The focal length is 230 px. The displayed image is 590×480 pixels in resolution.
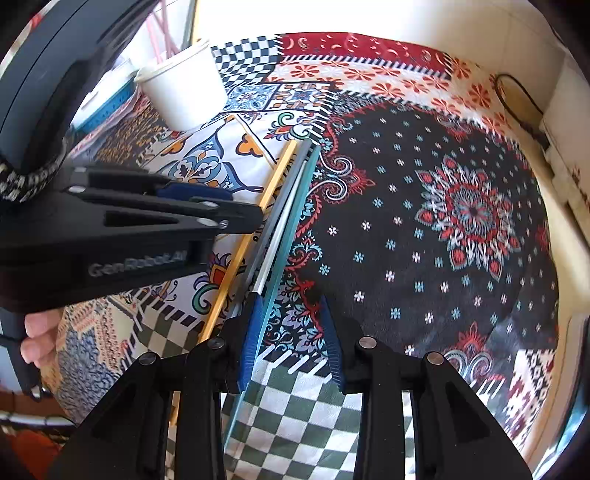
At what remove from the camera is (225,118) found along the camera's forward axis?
217 mm

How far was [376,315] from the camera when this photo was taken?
0.117 meters

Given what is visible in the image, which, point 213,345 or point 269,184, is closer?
point 213,345

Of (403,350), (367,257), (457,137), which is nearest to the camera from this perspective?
(403,350)

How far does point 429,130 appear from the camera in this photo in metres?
0.168

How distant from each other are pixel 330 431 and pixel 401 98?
0.303 metres

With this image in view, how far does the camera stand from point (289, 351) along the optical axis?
0.118 m

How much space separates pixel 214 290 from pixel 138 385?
92 millimetres

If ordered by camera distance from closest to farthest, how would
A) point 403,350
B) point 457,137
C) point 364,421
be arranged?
point 364,421 < point 403,350 < point 457,137

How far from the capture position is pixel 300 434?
96 millimetres

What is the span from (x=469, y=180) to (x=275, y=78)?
0.257 m

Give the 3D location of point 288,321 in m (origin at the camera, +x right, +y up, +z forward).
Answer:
(0.000, -0.044, 0.125)

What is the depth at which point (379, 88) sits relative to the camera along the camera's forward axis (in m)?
0.204

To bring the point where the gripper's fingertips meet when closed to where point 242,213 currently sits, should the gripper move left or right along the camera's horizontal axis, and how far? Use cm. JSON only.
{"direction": "left", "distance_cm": 2.6}

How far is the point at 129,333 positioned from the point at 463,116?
39.1 centimetres

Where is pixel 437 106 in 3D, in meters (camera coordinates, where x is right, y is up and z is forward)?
(0.170, 0.157, 0.183)

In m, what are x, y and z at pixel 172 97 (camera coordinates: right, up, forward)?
(-0.119, 0.150, 0.176)

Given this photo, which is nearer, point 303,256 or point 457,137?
point 303,256

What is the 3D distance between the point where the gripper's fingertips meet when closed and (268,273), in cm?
2.4

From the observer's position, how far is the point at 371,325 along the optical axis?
0.116m

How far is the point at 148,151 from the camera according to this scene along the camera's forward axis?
0.727 ft

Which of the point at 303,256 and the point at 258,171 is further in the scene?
the point at 258,171

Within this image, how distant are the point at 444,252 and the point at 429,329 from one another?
0.168 feet

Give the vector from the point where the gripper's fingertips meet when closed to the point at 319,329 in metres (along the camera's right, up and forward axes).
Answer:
(0.016, -0.011, -0.009)

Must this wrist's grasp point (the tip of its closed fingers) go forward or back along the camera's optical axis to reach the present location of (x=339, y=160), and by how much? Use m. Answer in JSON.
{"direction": "forward", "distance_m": 0.037}

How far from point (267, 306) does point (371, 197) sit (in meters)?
0.100

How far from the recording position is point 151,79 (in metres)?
0.147
